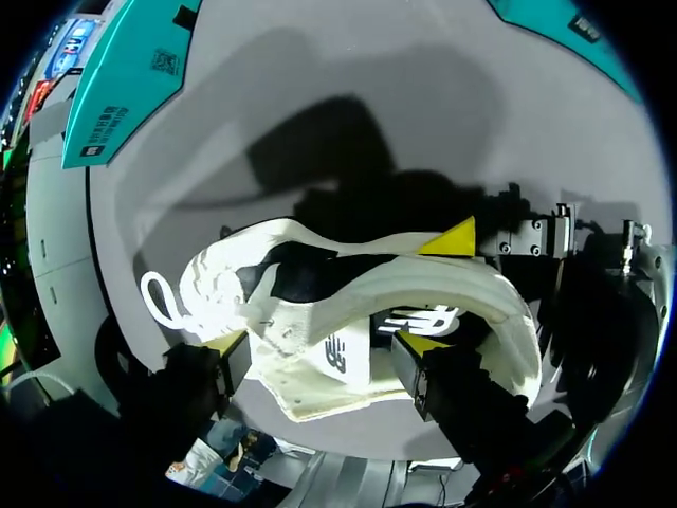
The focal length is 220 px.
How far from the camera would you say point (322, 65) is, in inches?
5.8 inches
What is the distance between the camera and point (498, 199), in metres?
0.136 metres
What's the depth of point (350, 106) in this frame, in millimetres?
153 millimetres
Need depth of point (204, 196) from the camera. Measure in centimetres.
21.9 centimetres
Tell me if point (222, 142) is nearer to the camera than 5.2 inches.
no
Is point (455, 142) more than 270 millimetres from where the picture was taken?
no
